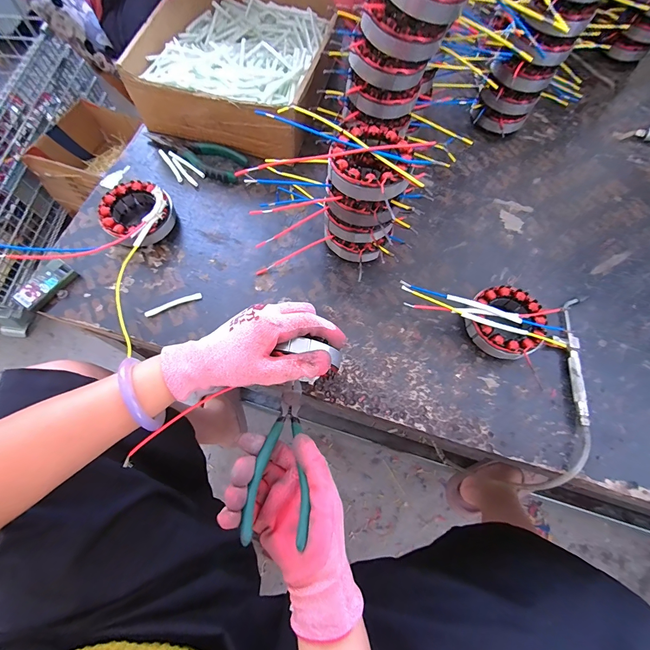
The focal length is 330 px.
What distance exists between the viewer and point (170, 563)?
362 millimetres

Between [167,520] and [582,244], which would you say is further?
[582,244]

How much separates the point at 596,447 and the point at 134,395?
470mm

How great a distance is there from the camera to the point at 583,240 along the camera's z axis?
0.476m

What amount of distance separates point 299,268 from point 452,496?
1.892ft

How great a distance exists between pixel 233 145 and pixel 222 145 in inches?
0.59

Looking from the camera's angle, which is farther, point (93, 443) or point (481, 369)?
point (481, 369)

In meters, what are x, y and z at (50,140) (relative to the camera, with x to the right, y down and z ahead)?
(-0.727, -0.488, 0.862)

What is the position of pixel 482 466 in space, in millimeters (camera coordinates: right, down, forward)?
(325, 293, 677)

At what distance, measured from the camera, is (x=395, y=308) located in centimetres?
41.4

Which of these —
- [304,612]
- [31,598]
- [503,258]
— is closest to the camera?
[304,612]

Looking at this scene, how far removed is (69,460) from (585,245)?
25.71 inches

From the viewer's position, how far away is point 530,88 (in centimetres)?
48.3

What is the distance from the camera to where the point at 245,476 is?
272 millimetres

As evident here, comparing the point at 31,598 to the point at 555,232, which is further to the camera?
the point at 555,232

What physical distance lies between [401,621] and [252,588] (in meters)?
0.187

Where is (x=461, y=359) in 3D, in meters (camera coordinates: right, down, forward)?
(0.163, 0.042, 0.395)

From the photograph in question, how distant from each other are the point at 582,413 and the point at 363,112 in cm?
42.7

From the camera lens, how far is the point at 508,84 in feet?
1.547

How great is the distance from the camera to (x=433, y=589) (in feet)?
1.282

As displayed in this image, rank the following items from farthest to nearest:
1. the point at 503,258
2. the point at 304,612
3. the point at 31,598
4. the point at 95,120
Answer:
the point at 95,120
the point at 503,258
the point at 31,598
the point at 304,612

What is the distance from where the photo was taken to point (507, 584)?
1.235 feet

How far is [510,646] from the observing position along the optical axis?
0.942 ft
